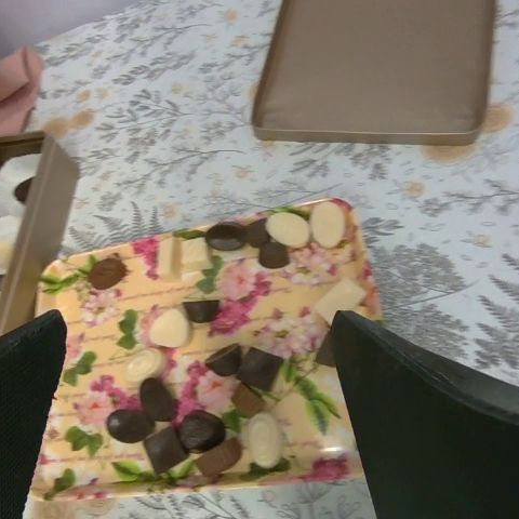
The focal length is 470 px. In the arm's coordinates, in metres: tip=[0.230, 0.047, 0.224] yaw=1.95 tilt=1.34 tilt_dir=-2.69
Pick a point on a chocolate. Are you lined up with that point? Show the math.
Chocolate: at (260, 368)
Going straight down, the gripper lands at: (298, 415)
Gap right in the picture ~ -0.023 m
Gap up in the picture ~ 0.033 m
Picture right, in the arm's axes = (cos(yaw), sin(yaw)) = (cos(1.95), sin(1.95)) = (-0.370, 0.929)
Picture up, in the arm's axes = (-sin(yaw), cos(yaw)) = (-0.929, -0.370)
Move = gap right * picture right + gap up * picture up = -0.023 * (-0.370, 0.929) + 0.033 * (-0.929, -0.370) = (-0.022, -0.034) m
New position = tip + move = (0.230, 0.047) + (-0.022, -0.034) = (0.208, 0.013) m
Length of the move = sqrt((-0.022)**2 + (-0.034)**2) = 0.040 m
Lined up (within 0.02 m)? 0.040 >= 0.02, so no
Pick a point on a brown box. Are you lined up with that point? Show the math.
Brown box: at (377, 72)
Going straight down, the gripper lands at: (298, 415)
Gap right in the picture ~ 0.104 m
Gap up in the picture ~ 0.310 m
Picture right, in the arm's axes = (cos(yaw), sin(yaw)) = (cos(1.95), sin(1.95)) = (-0.370, 0.929)
Picture up, in the arm's axes = (-sin(yaw), cos(yaw)) = (-0.929, -0.370)
Move = gap right * picture right + gap up * picture up = 0.104 * (-0.370, 0.929) + 0.310 * (-0.929, -0.370) = (-0.326, -0.018) m
New position = tip + move = (0.230, 0.047) + (-0.326, -0.018) = (-0.096, 0.029) m
Length of the move = sqrt((-0.326)**2 + (-0.018)**2) = 0.326 m
Lined up (within 0.02 m)? 0.326 >= 0.02, so no
